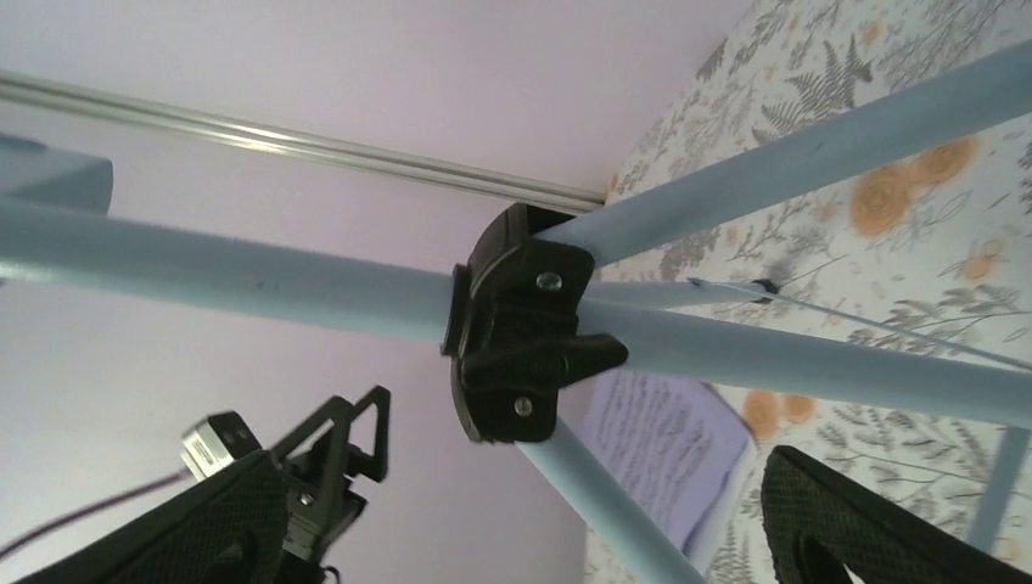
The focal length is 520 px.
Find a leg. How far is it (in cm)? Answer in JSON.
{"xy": [976, 96], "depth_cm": 10.0}
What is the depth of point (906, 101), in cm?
10.3
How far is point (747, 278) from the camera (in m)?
0.440
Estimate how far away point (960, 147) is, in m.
0.277
